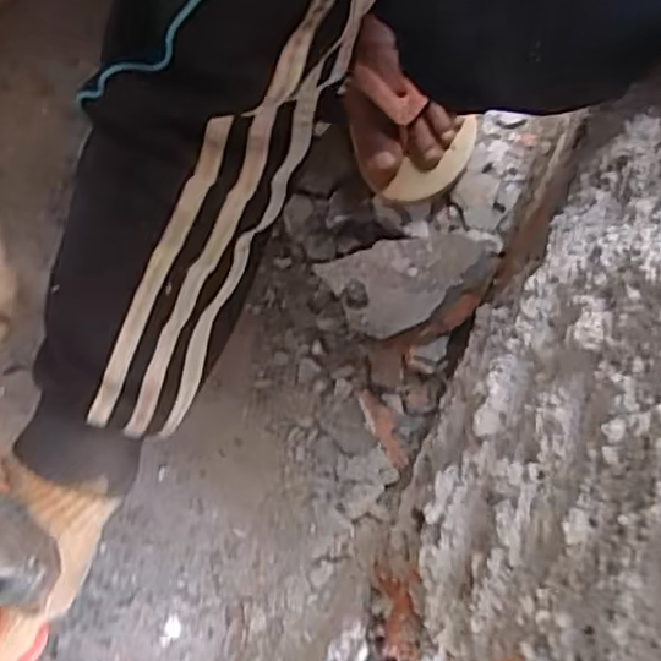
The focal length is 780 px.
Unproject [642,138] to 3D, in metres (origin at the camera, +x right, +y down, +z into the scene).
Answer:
(0.116, -0.071, 0.291)

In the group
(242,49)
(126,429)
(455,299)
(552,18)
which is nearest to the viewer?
(552,18)

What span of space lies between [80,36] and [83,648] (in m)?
0.460

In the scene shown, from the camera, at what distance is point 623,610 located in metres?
0.149

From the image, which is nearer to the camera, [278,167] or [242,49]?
[242,49]

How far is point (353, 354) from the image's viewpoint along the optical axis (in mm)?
574

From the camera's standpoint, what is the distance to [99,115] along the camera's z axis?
37.6 centimetres

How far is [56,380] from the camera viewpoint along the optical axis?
422mm

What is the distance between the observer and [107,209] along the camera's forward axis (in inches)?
15.28

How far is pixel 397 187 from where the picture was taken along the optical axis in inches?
21.84

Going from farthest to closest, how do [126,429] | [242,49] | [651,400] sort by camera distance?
[126,429] → [242,49] → [651,400]

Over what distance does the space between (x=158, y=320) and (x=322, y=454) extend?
0.655ft

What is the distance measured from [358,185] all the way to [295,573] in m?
0.279

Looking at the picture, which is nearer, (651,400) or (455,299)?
(651,400)

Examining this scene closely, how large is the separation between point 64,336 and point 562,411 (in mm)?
278

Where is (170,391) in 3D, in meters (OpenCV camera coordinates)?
(-0.086, 0.033, 0.421)

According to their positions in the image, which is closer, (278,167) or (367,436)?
(278,167)

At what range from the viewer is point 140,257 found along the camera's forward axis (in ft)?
1.272

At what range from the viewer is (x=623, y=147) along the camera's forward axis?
299 mm

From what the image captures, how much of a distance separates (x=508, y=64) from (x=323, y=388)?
344 millimetres

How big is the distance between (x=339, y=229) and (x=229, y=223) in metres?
0.199

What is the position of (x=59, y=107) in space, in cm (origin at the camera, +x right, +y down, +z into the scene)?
(-21.6, -17.8, 60.4)

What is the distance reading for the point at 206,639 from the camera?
0.556m
